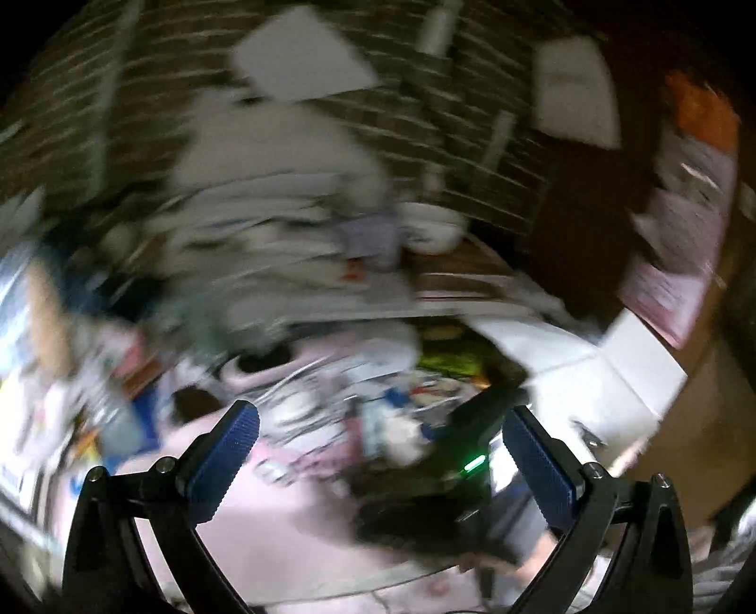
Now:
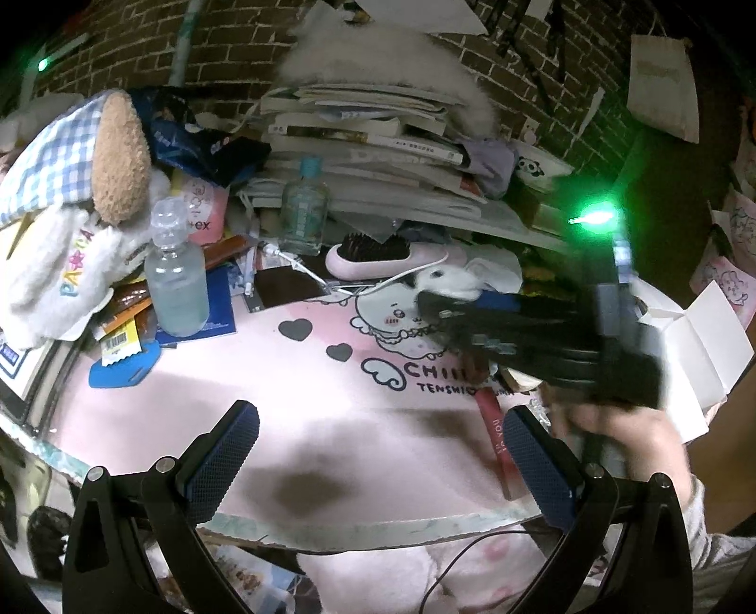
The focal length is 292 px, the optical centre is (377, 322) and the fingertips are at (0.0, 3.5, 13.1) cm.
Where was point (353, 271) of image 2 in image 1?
[249, 381]
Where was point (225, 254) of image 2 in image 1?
[145, 381]
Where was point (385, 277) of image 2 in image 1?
[277, 380]
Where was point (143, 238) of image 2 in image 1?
[81, 384]
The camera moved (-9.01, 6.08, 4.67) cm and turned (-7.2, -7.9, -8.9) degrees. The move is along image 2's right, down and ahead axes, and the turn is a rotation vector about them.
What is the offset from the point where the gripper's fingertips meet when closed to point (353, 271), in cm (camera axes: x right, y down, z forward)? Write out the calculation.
Same point in image 1: (249, 381)
Lens distortion: too large to triangulate
Estimated depth: about 29.1 cm
Right of the camera = (x - centre x) * depth / focal length = (353 - 377) * 29.1 / 292 = -2.4 cm
Down from the camera = (y - centre y) * depth / focal length = (271 - 322) * 29.1 / 292 = -5.1 cm
Offset = (right, down, depth) - fingertips = (-2.4, -5.1, 29.1) - (0.0, 3.5, 13.1) = (-2.4, -8.6, 16.0) cm
Is that point where the fingertips would close? no
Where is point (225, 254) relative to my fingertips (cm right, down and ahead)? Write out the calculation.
Same point in image 1: (145, 381)
Lens distortion: too large to triangulate
Estimated depth: about 25.4 cm
Right of the camera: about -15.0 cm
Down from the camera: about -6.7 cm
Offset = (right, down, depth) - fingertips = (-15.0, -6.7, 25.4) - (0.0, 3.5, 13.1) = (-15.0, -10.2, 12.3) cm
Is that point where the fingertips would close? no
